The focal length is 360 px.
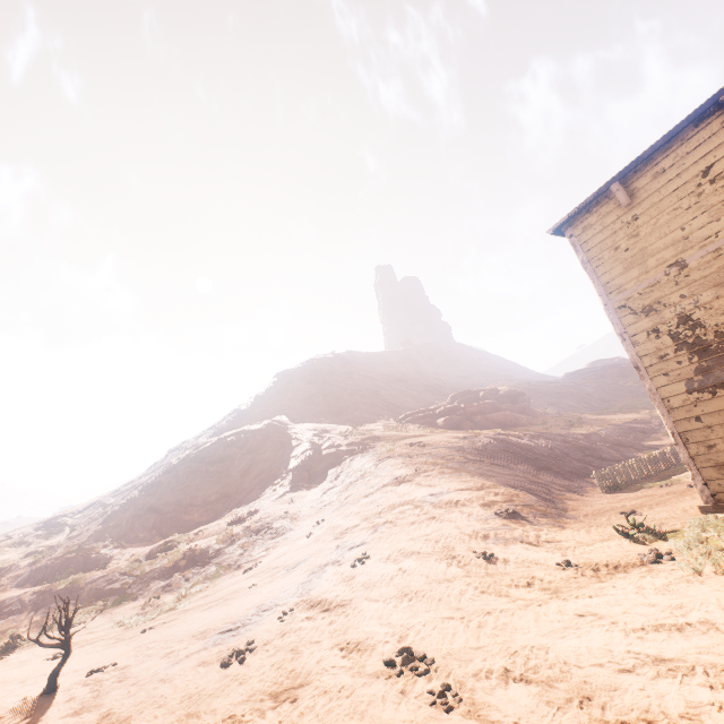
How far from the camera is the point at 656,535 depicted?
879 centimetres

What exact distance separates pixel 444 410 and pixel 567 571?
25388 mm

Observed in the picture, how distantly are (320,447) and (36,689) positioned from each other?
63.6 ft

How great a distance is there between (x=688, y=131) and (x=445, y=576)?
9981 mm

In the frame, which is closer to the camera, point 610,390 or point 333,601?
point 333,601

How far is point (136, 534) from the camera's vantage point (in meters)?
24.8

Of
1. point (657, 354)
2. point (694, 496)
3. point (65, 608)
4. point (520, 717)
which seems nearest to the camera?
point (520, 717)

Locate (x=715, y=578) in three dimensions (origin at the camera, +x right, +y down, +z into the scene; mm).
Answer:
(5795, 3551, 5934)

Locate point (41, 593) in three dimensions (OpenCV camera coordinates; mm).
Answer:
(-17290, 12472, 19516)

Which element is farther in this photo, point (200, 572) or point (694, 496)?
point (200, 572)

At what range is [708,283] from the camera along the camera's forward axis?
242 inches

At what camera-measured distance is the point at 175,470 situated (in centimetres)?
3042

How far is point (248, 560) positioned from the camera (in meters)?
16.5

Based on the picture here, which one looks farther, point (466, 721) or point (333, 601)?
point (333, 601)

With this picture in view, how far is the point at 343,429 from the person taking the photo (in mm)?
32562

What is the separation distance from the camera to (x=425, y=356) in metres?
75.4

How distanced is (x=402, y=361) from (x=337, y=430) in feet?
125

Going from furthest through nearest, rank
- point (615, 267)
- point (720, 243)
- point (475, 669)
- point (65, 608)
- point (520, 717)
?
point (65, 608), point (615, 267), point (720, 243), point (475, 669), point (520, 717)

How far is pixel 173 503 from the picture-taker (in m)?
27.2

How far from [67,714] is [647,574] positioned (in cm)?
1115

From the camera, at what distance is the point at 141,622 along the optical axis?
13062 millimetres

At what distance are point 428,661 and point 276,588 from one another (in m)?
7.23

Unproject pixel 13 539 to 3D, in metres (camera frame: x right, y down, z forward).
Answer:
(-35.52, 18.02, 36.84)
